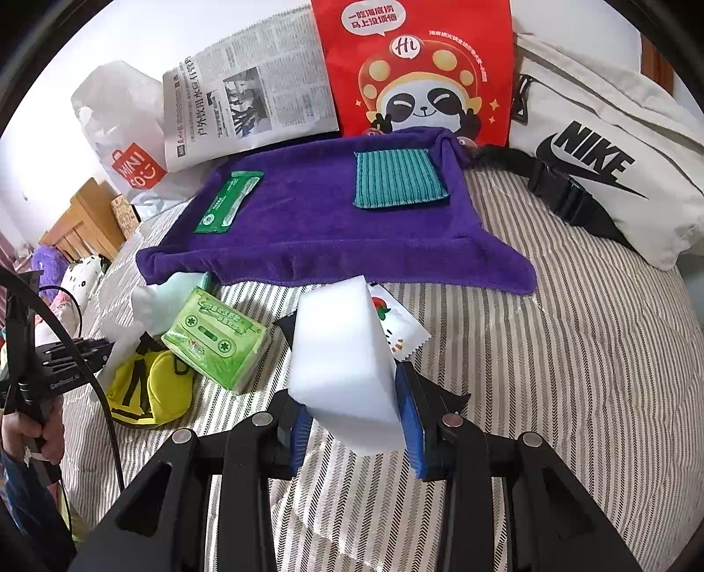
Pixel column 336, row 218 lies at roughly twenty-six centimetres from the camera.
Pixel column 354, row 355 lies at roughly eight centimetres from the camera.
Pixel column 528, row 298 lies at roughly eighteen centimetres from the camera.
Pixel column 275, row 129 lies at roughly thirty-two centimetres from the camera.
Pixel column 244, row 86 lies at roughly twenty-seven centimetres from the camera.
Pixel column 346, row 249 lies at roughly nineteen centimetres from the camera.
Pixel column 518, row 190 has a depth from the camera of twenty-six centimetres.
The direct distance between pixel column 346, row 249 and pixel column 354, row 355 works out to thirteen centimetres.
